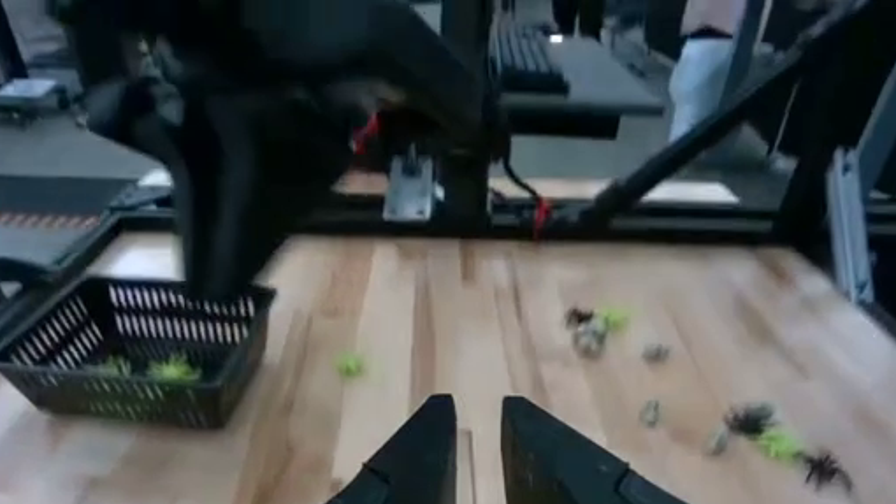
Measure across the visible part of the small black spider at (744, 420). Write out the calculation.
True size ~ 3.5 cm
Edge pixels: (724, 420), (773, 420)
Size in pixels = 773 - 724 = 49 px
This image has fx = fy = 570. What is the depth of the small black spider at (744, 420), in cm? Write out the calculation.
Distance from the camera = focal length * true size / size in pixels = 570 * 3.5 / 49 = 40.7 cm
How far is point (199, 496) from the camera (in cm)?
33.0
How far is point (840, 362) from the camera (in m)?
0.446
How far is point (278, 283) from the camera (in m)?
0.526
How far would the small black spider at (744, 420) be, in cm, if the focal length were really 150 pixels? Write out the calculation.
Distance from the camera = focal length * true size / size in pixels = 150 * 3.5 / 49 = 10.7 cm
